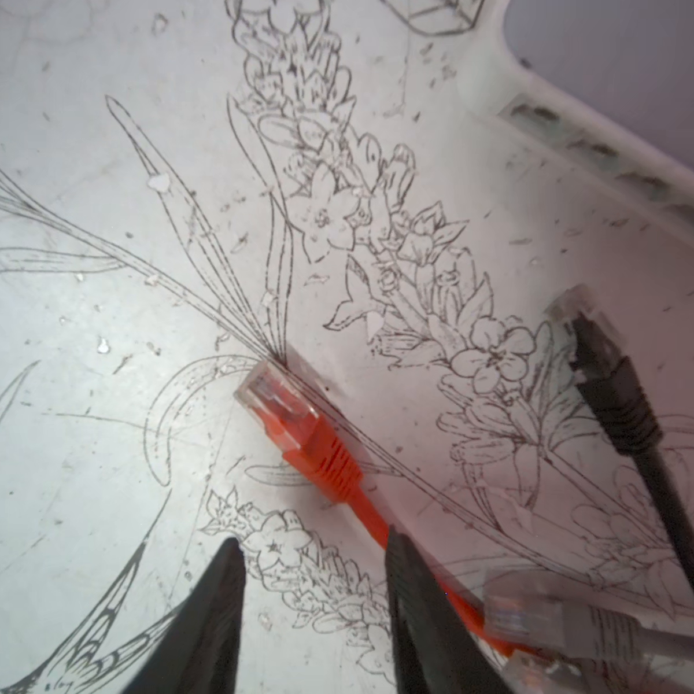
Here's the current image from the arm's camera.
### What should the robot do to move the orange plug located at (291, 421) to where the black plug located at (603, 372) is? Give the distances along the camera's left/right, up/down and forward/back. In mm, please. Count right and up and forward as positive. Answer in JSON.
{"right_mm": 80, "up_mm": 12, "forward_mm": -3}

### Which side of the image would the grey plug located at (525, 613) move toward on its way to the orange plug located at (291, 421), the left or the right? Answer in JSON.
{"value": "left"}

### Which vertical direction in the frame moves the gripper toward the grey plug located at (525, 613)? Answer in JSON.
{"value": "down"}

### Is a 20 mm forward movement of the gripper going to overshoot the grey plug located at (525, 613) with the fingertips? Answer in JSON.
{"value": true}

